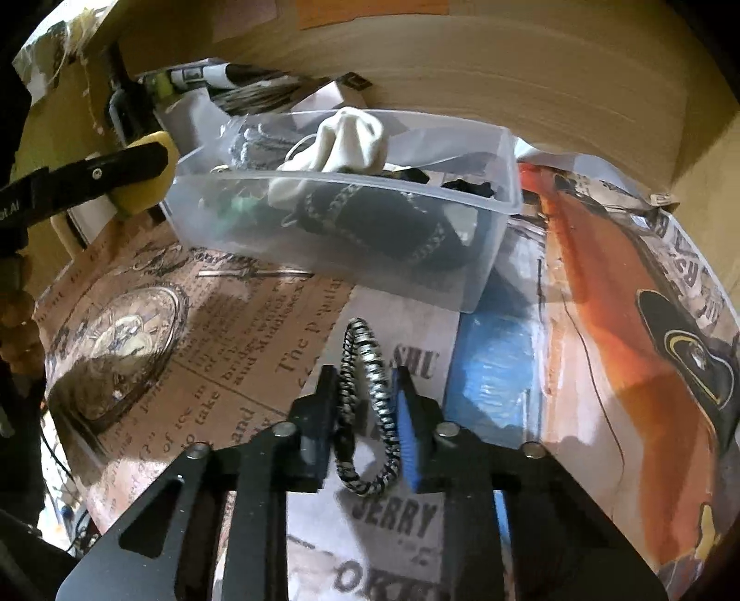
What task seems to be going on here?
Moving a striped loop to or from a bin
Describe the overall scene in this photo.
A dark gripper holds a black-and-silver striped loop above a table covered with a colourful printed cloth showing text and a clock face. Behind it is a translucent plastic bin with a cream cloth item and dark items inside, and a dark arm with a yellow tip reaches in from the left. A pale wooden surface stands at the back.
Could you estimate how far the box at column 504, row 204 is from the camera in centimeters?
about 9.8 centimetres
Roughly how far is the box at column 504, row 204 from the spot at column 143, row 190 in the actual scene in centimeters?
about 16.6 centimetres
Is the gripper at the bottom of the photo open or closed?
The gripper is closed around an object.
